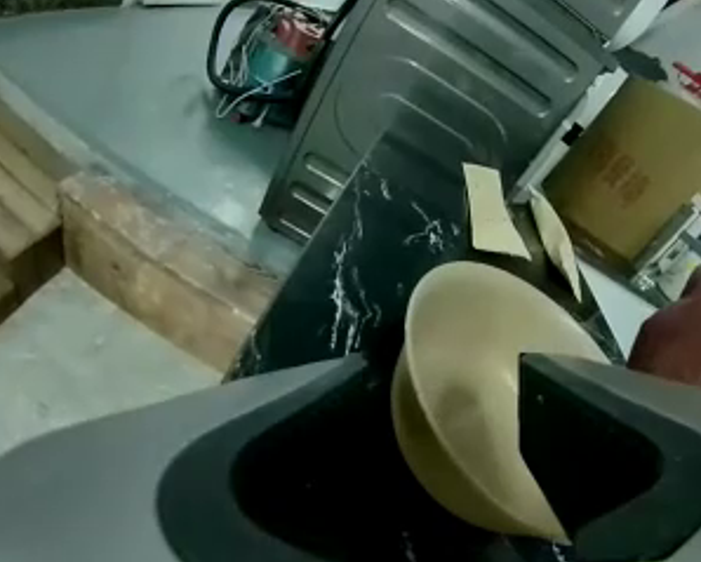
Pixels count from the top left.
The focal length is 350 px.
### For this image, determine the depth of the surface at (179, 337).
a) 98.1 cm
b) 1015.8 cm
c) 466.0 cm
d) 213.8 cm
a

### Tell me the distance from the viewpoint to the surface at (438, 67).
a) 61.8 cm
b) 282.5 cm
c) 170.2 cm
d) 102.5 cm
a

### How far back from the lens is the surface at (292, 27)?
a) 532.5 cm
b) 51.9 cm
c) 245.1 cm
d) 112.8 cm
d

